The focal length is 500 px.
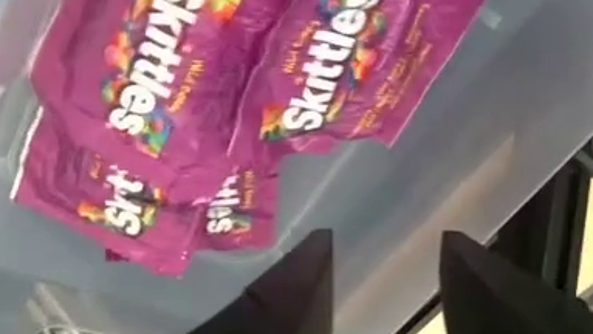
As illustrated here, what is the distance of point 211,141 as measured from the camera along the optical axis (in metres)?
0.173

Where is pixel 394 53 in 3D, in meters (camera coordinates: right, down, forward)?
(0.033, -0.038, 0.166)

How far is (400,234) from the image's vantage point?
0.211 m

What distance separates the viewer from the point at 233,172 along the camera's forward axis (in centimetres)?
18.5

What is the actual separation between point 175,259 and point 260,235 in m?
0.035

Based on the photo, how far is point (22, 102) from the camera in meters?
0.185

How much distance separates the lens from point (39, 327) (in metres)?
0.243

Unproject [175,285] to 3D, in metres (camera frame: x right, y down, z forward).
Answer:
(-0.055, 0.055, 0.240)

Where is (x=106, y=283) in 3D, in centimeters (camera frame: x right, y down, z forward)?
(-8.7, 5.4, 24.1)

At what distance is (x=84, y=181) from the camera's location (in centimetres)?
18.5

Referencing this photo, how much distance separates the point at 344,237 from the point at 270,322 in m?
0.169

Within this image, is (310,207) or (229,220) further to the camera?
(310,207)

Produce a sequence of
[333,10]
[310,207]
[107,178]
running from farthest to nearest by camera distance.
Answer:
[310,207], [107,178], [333,10]

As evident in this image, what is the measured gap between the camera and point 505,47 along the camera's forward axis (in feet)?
0.595

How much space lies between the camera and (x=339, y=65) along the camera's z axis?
0.536ft

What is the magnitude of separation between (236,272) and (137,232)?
6.1 cm

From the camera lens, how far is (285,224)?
0.745 ft

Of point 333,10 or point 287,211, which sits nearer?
point 333,10

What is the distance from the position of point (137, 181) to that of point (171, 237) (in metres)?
0.030

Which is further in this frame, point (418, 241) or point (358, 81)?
point (418, 241)

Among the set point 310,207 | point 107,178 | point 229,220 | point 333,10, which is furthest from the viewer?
point 310,207

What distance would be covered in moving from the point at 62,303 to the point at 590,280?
0.973 ft

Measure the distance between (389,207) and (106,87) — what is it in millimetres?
121
